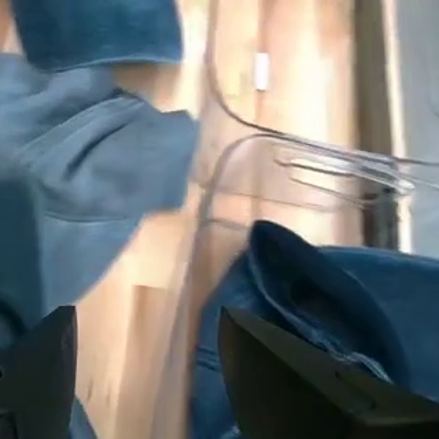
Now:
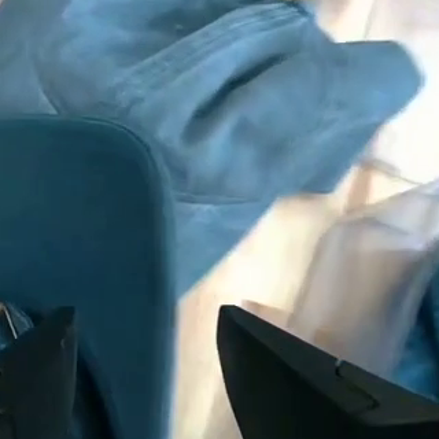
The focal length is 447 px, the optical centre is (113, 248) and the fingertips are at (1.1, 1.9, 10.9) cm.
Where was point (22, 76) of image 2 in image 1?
out of view
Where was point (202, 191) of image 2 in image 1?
[87, 213]
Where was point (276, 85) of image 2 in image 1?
[116, 143]
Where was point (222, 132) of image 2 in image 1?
[87, 175]
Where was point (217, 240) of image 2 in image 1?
[108, 246]
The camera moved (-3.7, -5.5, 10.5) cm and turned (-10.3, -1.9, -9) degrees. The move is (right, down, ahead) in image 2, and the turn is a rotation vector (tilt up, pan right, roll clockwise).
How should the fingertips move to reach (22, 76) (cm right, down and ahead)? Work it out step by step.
Same point in image 1: out of view, so can't triangulate
Estimated depth ≈ 17.0 cm
Right of the camera = (x − centre x) × depth ÷ focal length = (22 − 113) × 17.0 ÷ 447 = -3.5 cm
Down from the camera = (y − centre y) × depth ÷ focal length = (76 − 248) × 17.0 ÷ 447 = -6.5 cm
From the fingertips = (right, down, depth) − fingertips = (-3.5, -6.5, 17.0) − (1.1, 1.9, 10.9) = (-4.6, -8.4, 6.1) cm
Between the fingers? no
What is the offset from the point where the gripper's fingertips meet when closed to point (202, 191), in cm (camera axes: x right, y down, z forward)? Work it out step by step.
Same point in image 1: (87, 213)
Lens distortion: small
Corrected for the turn = (87, 213) rotated by (10.3, 1.9, 9) degrees = (114, 128)
Parallax in x = 114 − 202 = -88 px
Pixels from centre = 114 − 113 = 1 px
Depth = (focal length × move right − pixels from centre × move ahead) ÷ parallax = (447 × (-3.7) − 1 × 10.5) ÷ (-88) = (-1653.9 − 10.5) ÷ (-88) = -1664.4 ÷ (-88) = 18.9 cm
Right of the camera = (x − centre x) × depth ÷ focal length = (202 − 113) × 18.9 ÷ 447 = 3.8 cm
Down from the camera = (y − centre y) × depth ÷ focal length = (191 − 248) × 18.9 ÷ 447 = -2.4 cm
From the fingertips = (right, down, depth) − fingertips = (3.8, -2.4, 18.9) − (1.1, 1.9, 10.9) = (2.7, -4.3, 8.0) cm
Between the fingers? no
